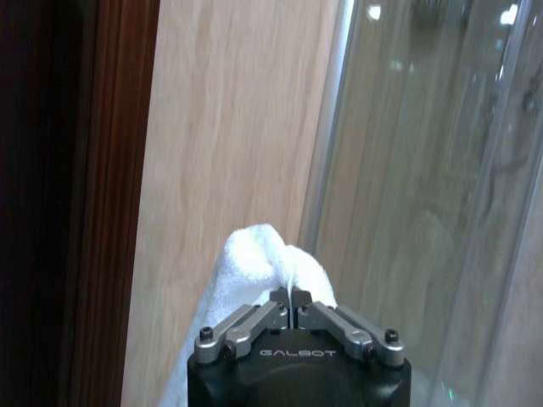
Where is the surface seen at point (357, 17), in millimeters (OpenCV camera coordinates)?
(217, -362, 706)

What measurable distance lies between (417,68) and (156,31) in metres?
0.562

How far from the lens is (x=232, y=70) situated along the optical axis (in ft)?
1.530

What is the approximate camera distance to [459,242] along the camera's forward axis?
1.899 feet

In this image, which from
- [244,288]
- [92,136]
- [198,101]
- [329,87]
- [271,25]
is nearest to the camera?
[244,288]

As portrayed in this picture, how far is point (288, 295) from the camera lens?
0.179 m

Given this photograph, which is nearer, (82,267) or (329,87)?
(82,267)

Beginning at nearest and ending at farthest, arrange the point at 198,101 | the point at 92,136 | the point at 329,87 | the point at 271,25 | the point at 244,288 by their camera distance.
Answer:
the point at 244,288 → the point at 92,136 → the point at 198,101 → the point at 271,25 → the point at 329,87

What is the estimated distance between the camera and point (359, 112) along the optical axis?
69.9 centimetres

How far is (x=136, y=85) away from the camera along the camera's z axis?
1.098 feet

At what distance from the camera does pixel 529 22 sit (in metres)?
0.526

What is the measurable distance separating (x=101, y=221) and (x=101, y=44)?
154mm

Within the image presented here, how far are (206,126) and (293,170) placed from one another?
0.280 meters

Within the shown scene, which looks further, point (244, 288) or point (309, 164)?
point (309, 164)

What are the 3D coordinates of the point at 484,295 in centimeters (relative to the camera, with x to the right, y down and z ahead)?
(43.5, 13.9, 56.1)

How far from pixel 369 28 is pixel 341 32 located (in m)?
0.069

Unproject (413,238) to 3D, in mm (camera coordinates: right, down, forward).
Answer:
(320, 56, 625)

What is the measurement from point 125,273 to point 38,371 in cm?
14.5

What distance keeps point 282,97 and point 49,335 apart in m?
0.485

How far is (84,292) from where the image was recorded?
1.116 ft

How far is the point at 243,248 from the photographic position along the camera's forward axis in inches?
7.80

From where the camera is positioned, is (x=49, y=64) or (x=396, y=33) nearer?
(x=49, y=64)

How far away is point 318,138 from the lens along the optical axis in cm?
73.0
